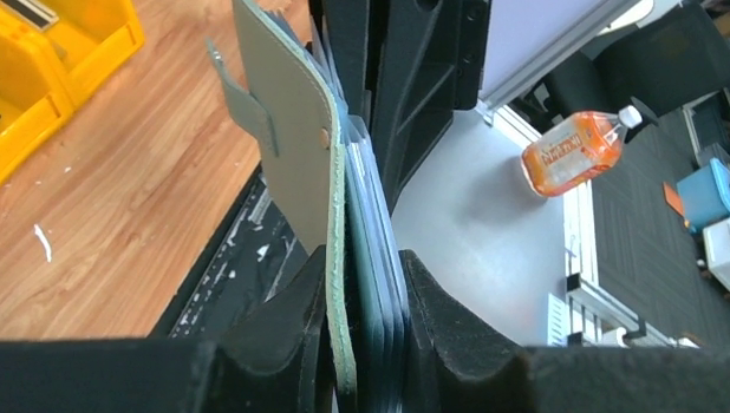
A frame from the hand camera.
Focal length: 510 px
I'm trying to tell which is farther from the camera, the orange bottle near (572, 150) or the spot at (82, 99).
the orange bottle near (572, 150)
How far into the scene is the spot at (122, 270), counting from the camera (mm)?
439 mm
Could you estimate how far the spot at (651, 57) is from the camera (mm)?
2376 mm
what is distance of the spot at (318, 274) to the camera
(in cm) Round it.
11 cm
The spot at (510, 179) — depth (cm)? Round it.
87 cm
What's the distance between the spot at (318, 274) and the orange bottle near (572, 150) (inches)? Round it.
31 in
